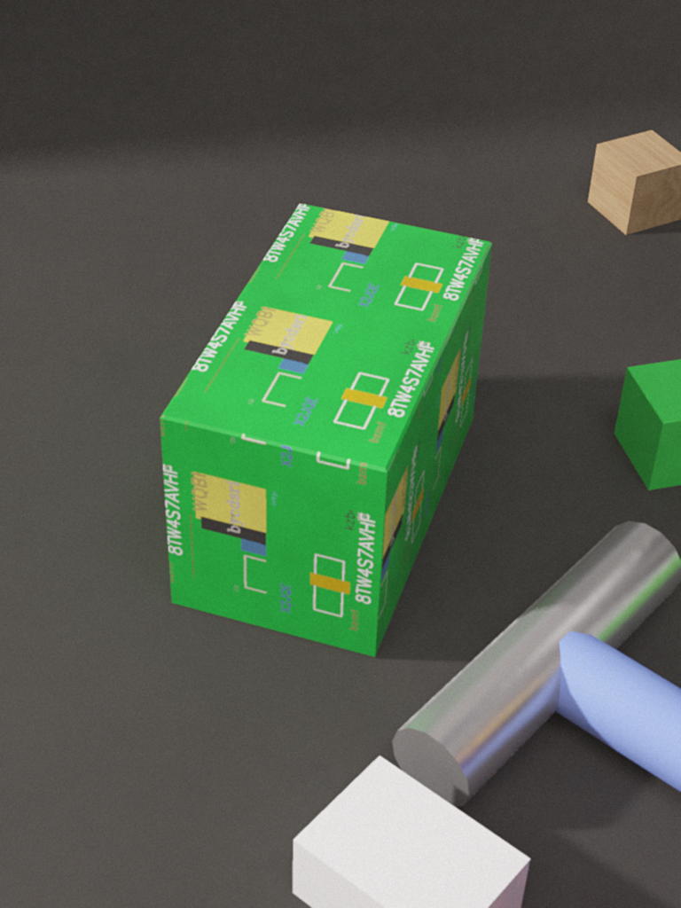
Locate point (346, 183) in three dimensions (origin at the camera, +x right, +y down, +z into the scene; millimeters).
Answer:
(3, -118, 674)

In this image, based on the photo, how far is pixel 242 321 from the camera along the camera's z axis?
46.7 cm

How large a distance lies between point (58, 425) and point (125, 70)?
26.5 cm

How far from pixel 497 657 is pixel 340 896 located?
8.5cm

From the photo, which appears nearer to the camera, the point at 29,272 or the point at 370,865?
the point at 370,865

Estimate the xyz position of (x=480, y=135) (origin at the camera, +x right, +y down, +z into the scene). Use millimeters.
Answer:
(64, -147, 709)

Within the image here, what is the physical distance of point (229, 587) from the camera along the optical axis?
470 mm

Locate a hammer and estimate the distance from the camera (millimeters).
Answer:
(559, 675), 439 millimeters

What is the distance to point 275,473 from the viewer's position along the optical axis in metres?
0.43

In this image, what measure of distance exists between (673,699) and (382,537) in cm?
9.2

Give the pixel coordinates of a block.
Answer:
(637,182)

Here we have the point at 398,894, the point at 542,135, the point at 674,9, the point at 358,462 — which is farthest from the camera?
the point at 674,9

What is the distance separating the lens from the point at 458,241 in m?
0.50

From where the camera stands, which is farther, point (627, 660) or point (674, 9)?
point (674, 9)

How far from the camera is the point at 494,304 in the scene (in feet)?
2.00

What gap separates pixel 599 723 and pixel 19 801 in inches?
6.45

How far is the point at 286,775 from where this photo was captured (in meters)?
0.44

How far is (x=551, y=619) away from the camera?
0.45 m

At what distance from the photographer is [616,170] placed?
25.28 inches
